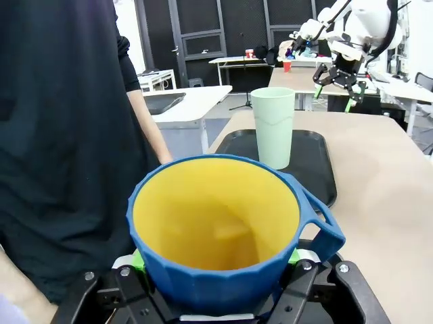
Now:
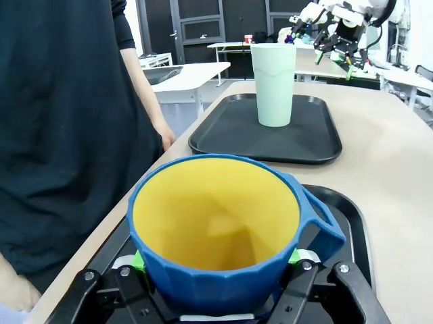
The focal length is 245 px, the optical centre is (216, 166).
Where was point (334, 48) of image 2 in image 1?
[333, 81]
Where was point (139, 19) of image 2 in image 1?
[141, 35]
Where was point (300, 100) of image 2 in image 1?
[299, 135]
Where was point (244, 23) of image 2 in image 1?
[245, 38]
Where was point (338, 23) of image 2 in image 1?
[337, 55]
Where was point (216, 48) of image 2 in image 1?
[218, 64]
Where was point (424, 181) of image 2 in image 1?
[413, 224]
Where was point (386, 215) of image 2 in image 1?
[372, 264]
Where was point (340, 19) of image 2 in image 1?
[339, 53]
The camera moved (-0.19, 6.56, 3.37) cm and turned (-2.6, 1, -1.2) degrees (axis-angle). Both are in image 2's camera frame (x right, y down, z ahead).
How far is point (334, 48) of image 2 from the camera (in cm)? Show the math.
Same point in image 1: (333, 81)
Lens distortion: too large to triangulate
Estimated depth ≈ 55.4 cm
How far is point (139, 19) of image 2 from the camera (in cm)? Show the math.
Same point in image 1: (141, 35)
Lens distortion: too large to triangulate
Estimated depth ≈ 443.4 cm
